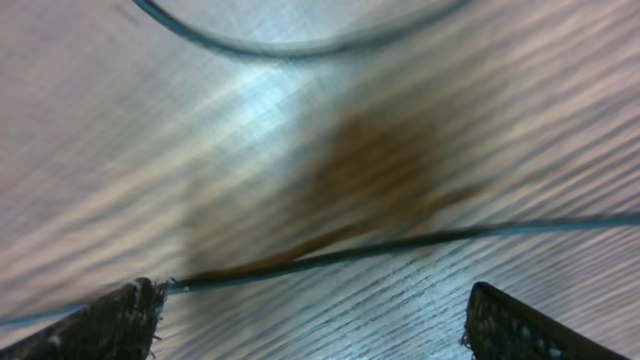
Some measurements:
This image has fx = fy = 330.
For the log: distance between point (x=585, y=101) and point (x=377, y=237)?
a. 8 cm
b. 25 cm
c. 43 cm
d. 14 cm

a.

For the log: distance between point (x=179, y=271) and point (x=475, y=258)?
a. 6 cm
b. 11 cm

b.

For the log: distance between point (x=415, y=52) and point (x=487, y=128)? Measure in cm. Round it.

4 cm

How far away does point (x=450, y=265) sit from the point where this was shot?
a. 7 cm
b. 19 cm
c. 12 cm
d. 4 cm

c.

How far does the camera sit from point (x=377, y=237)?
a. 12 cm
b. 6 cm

a.

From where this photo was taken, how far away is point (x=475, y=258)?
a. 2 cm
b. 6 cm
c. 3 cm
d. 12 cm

d.

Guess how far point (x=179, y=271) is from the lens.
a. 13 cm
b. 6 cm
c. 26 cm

a.

